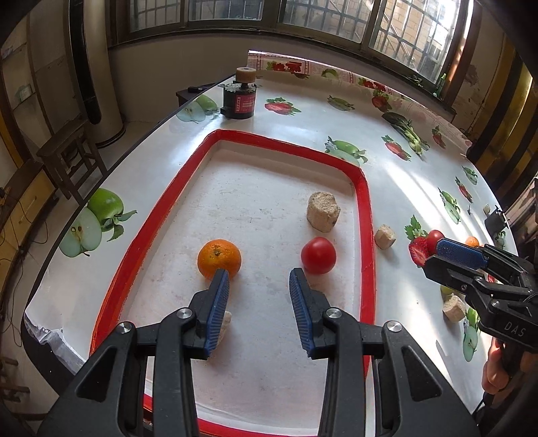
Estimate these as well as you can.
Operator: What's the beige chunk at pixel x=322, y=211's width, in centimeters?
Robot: Probably around 3.3 cm.
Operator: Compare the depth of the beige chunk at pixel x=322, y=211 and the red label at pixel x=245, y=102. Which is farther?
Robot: The red label, it's more distant.
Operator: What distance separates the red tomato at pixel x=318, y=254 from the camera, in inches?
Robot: That's 6.6 in.
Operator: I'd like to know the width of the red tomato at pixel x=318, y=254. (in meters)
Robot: Approximately 0.030 m.
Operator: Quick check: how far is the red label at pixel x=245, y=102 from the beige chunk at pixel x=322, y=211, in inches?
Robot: It's about 9.4 in.
